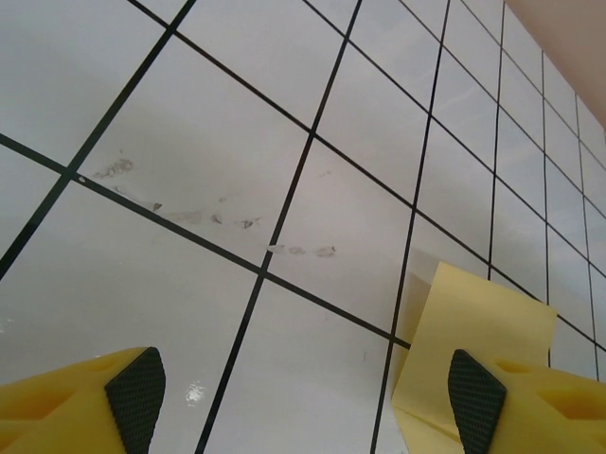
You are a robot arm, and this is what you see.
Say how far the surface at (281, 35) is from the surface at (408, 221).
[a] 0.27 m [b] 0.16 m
b
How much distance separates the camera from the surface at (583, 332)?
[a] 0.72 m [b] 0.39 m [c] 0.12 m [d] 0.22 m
b
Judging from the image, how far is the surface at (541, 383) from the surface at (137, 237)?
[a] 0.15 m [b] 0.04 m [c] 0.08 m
a
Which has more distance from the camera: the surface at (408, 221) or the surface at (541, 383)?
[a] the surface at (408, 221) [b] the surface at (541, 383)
a
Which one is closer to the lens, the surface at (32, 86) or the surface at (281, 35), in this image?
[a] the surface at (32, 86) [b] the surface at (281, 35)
a
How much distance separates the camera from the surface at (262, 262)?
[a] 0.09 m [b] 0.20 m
b
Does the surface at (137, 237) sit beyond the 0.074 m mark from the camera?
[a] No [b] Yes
b
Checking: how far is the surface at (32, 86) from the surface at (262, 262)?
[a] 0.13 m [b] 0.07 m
a
